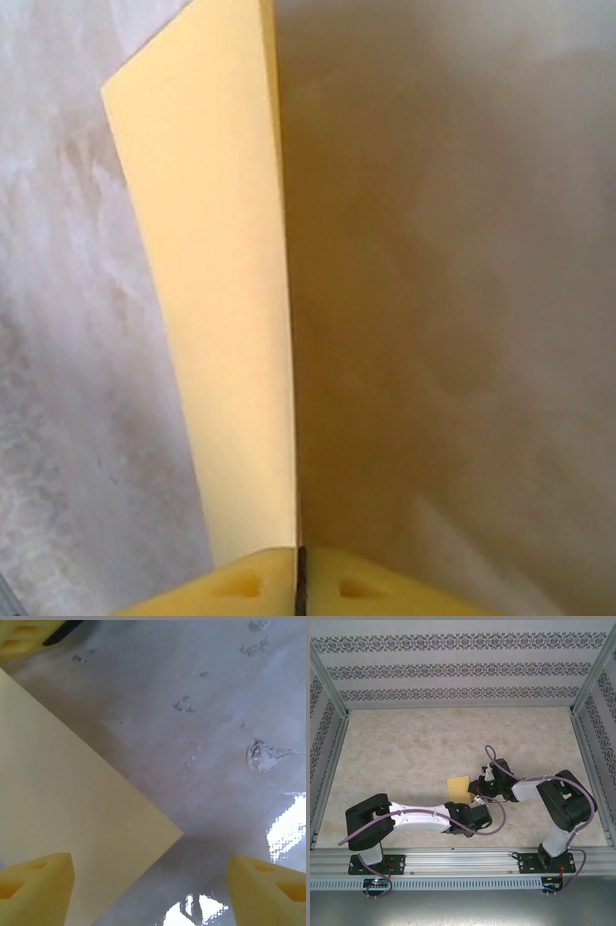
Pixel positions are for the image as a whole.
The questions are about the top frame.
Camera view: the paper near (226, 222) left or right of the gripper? Left.
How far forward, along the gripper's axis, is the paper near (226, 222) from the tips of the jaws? Roughly 5.1 cm.
